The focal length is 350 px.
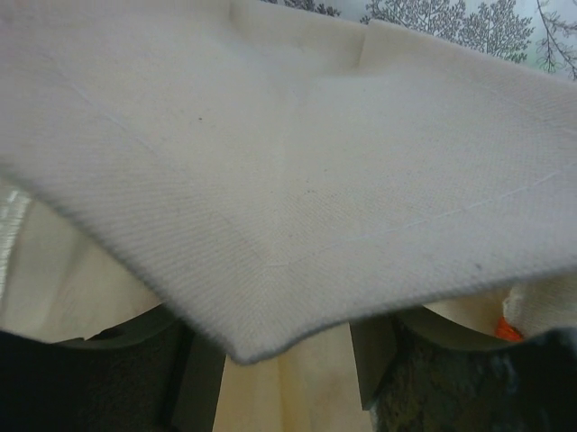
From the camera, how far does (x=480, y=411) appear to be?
0.161ft

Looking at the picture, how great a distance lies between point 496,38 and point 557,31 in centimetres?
4.0

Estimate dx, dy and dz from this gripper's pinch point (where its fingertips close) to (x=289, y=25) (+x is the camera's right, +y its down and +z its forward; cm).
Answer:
(-0.1, -15.2, 9.0)

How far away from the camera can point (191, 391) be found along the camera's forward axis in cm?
8.6

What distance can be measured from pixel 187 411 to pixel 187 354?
14 millimetres

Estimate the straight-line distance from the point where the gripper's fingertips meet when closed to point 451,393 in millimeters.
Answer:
98

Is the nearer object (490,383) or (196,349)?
(490,383)

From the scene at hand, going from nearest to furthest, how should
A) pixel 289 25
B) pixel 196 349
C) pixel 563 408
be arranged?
1. pixel 563 408
2. pixel 196 349
3. pixel 289 25

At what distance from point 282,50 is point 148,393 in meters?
0.22

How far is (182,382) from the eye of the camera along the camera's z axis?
0.08 meters

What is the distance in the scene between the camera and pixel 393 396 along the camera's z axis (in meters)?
0.08

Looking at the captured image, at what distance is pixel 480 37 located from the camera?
250 millimetres

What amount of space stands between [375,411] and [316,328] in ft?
0.17

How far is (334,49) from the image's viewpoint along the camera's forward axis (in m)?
0.23

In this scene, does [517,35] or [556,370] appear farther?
[517,35]

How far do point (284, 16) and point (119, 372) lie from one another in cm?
25.1

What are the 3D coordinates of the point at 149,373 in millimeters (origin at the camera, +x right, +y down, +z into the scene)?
(-25, 27, 61)

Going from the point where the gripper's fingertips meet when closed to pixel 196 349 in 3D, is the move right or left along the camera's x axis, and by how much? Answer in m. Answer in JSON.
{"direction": "left", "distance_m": 0.023}

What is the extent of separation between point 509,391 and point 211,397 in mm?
88

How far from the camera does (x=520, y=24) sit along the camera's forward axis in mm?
244

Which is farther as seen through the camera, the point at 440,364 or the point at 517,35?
the point at 517,35

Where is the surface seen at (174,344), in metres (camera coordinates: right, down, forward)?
(-0.025, 0.027, 0.076)

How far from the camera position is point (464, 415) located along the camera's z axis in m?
0.05

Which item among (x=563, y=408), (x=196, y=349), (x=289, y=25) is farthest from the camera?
(x=289, y=25)

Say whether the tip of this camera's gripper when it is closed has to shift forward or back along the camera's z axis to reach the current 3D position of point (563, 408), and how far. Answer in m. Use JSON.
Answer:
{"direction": "back", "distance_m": 0.115}

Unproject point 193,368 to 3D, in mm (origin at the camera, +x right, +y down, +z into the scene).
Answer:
(-25, 37, 88)

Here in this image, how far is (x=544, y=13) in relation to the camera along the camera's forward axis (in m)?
0.24
